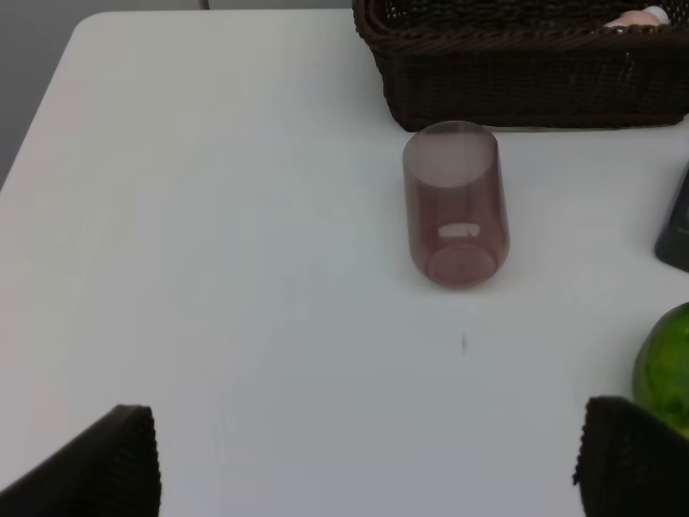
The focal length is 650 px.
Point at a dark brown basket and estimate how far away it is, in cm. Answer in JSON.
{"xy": [518, 80], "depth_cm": 45.7}
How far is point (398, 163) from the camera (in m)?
0.50
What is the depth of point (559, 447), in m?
0.36
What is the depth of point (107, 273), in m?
0.44
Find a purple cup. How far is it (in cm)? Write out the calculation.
Pixel: (453, 204)
Edge pixels: (448, 121), (463, 288)
Apparent size = sqrt((463 - 448)**2 + (288 - 121)**2) = 168 px
Actual size ~ 11.1 cm
Depth = focal length * actual size / apparent size = 650 * 11.1 / 168 = 42.9 cm
